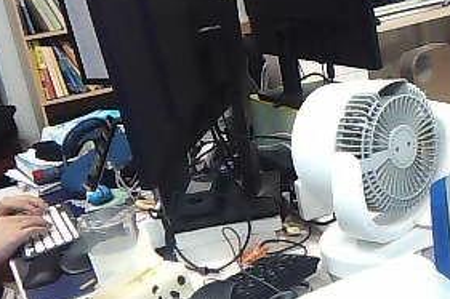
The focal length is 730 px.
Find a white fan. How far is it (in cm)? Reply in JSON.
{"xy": [369, 149], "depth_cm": 102.0}
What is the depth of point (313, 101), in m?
1.10
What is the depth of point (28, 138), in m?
2.96
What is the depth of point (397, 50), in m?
3.76
